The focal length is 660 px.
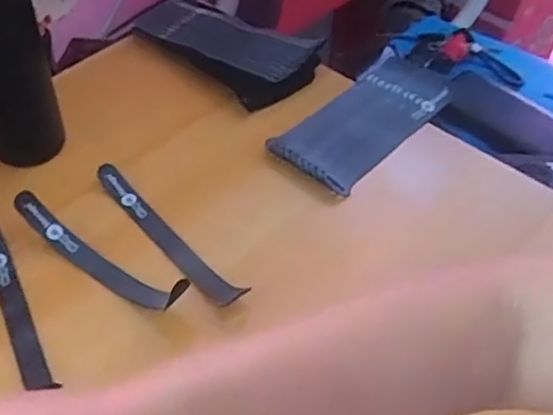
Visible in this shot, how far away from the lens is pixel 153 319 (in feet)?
1.658

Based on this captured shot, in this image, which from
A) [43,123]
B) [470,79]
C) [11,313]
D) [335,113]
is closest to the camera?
[11,313]

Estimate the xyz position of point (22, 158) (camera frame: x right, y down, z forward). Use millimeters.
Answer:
(-249, -48, 630)

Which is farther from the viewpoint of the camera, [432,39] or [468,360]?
[432,39]

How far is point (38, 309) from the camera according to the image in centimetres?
50.4

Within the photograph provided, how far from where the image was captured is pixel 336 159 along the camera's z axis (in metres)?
0.624

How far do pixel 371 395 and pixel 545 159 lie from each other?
1.691ft

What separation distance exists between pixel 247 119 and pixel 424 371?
14.37 inches

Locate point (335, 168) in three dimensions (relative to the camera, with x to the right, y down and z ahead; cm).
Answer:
(5.3, -3.6, 61.5)

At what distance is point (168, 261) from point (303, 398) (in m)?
0.218

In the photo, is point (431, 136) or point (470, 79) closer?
point (431, 136)

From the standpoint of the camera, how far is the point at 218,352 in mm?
365

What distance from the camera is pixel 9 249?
0.541 metres

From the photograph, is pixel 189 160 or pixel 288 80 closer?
pixel 189 160

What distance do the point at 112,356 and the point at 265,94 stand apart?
351 mm

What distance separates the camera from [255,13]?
108.7 cm

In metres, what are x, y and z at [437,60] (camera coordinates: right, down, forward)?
(0.226, -0.208, 0.962)

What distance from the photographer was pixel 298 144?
0.631 m

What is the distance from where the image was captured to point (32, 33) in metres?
0.565

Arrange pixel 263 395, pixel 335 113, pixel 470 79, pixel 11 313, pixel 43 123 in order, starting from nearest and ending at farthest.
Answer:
pixel 263 395, pixel 11 313, pixel 43 123, pixel 335 113, pixel 470 79

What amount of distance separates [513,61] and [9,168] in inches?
29.45

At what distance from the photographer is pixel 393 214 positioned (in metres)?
0.592

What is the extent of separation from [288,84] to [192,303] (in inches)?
11.81
